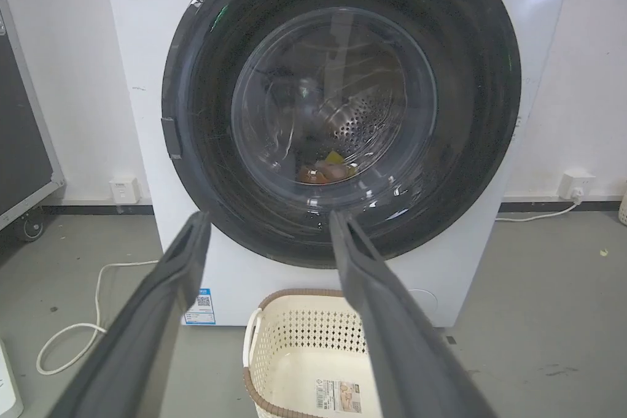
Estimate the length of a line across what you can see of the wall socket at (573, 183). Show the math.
True span ~ 10.9 cm
Endpoints: (560, 180), (590, 189)
Span in the image = sqrt((590 - 560)**2 + (189 - 180)**2) = 31 px
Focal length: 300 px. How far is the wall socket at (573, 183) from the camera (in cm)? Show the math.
Depth = focal length * true span / span in the image = 300 * 10.9 / 31 = 105.5 cm
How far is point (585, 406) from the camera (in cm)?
51.7
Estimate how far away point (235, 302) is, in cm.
64.1
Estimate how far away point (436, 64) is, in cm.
40.1
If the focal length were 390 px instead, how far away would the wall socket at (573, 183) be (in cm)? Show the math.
Depth = focal length * true span / span in the image = 390 * 10.9 / 31 = 137.1 cm
